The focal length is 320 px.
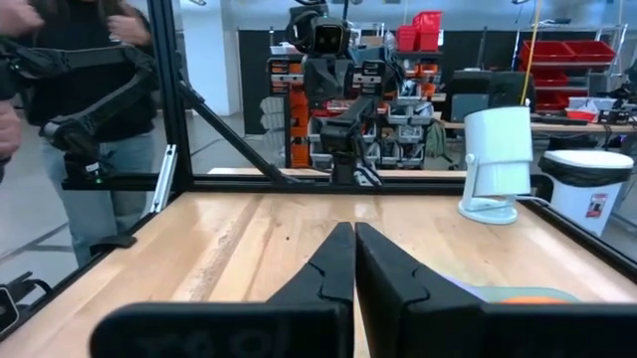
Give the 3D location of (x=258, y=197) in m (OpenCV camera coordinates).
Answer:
(-0.134, 0.033, 0.690)

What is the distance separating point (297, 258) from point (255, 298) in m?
0.10

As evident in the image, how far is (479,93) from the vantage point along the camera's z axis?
2140 millimetres

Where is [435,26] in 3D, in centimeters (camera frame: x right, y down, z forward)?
(73.9, -100.1, 204.8)

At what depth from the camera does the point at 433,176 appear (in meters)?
0.77

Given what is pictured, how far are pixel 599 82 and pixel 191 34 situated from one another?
5.18 m

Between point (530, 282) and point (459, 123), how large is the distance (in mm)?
1962

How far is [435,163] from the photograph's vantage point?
2578mm

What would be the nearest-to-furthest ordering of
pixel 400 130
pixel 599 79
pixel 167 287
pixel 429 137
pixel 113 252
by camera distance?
1. pixel 167 287
2. pixel 113 252
3. pixel 400 130
4. pixel 429 137
5. pixel 599 79

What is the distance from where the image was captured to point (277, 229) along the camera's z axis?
0.55 m

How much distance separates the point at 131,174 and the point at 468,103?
2065 mm

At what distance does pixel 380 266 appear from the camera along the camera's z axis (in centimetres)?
7.3

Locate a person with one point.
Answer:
[85,99]

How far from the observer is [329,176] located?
0.76m

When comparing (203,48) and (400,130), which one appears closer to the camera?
(400,130)

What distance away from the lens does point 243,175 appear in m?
0.75

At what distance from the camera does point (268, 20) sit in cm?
432.7

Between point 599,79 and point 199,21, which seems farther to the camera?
point 199,21
